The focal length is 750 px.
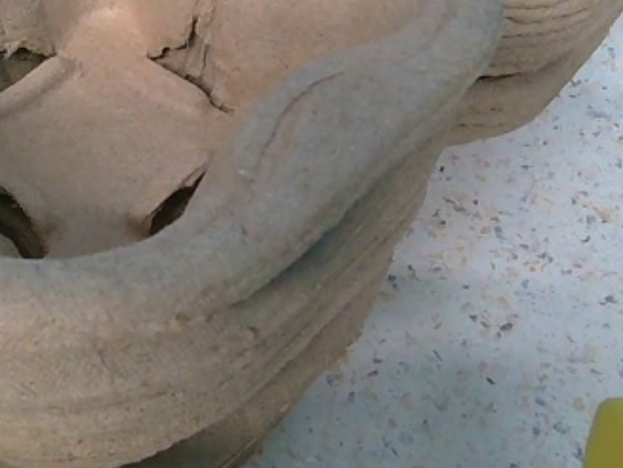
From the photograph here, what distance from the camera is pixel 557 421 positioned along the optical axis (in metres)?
0.18

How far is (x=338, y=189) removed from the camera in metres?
0.08

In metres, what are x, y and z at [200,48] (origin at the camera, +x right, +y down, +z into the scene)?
(-0.020, -0.034, 0.135)

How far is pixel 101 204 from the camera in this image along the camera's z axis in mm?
119

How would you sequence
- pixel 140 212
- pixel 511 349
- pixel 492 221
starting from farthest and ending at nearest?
pixel 492 221 > pixel 511 349 > pixel 140 212

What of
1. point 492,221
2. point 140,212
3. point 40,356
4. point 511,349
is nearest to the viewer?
point 40,356

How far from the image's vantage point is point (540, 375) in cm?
19.0

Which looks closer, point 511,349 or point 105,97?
point 105,97

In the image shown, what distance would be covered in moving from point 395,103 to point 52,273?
4.3 cm

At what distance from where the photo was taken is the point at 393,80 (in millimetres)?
90

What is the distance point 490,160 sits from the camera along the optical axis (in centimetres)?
22.6

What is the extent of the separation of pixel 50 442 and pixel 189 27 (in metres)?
0.08

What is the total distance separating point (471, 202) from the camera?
21.6cm

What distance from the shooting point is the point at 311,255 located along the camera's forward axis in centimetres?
8.4

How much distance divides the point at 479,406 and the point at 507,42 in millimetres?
84

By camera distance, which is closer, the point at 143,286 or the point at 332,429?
the point at 143,286

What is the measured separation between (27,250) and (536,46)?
0.10 meters

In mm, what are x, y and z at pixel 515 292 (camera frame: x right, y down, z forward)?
(51, 14, 202)

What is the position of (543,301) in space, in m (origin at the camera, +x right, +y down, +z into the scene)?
(0.058, 0.017, 0.202)

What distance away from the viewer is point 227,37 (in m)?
0.13

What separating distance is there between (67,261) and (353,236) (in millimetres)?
34

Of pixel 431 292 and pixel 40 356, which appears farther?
pixel 431 292

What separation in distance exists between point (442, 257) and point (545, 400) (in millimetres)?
42
